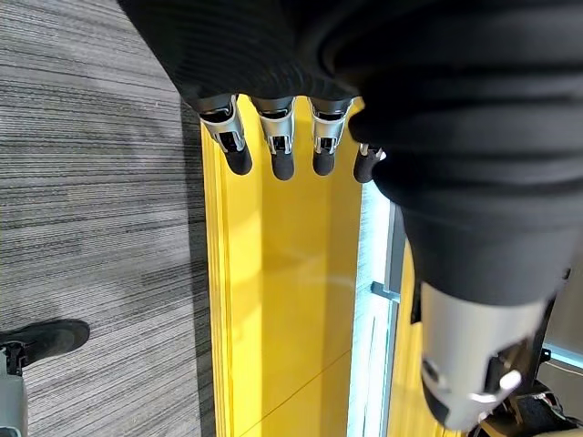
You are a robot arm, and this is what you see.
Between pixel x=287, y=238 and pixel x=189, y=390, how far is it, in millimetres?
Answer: The distance of pixel x=189, y=390 from pixel x=287, y=238 is about 445 mm.
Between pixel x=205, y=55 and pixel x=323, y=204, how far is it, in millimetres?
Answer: The distance of pixel x=323, y=204 from pixel x=205, y=55 is about 599 mm.
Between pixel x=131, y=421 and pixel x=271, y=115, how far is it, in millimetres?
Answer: The distance of pixel x=271, y=115 from pixel x=131, y=421 is about 721 mm.
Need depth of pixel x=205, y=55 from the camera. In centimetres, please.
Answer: The estimated depth of pixel x=205, y=55 from the camera is 7.3 cm.
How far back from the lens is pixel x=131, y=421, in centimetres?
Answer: From the viewpoint of this photo, pixel x=131, y=421 is 59.7 cm away.
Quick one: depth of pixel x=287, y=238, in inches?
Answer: Pixel x=287, y=238 sits 23.0 in from the camera.
